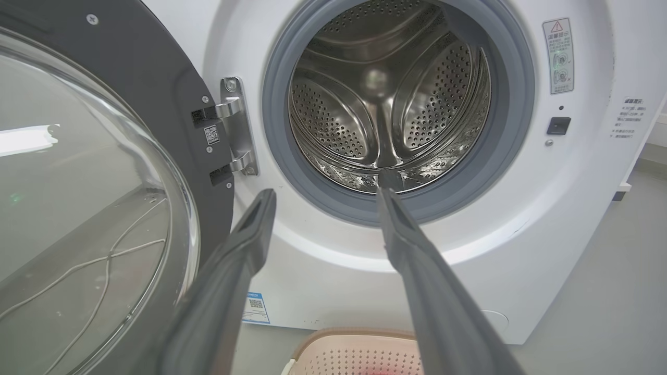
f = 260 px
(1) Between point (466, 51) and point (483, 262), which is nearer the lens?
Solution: point (483, 262)
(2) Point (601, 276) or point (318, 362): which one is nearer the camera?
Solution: point (318, 362)
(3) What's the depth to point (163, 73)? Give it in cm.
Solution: 24.2
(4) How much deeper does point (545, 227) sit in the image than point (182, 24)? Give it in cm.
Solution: 7.1
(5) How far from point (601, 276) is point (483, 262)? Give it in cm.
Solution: 56.6
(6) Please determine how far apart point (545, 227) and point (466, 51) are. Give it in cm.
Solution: 47.2
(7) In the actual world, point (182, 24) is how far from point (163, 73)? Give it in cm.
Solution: 9.1
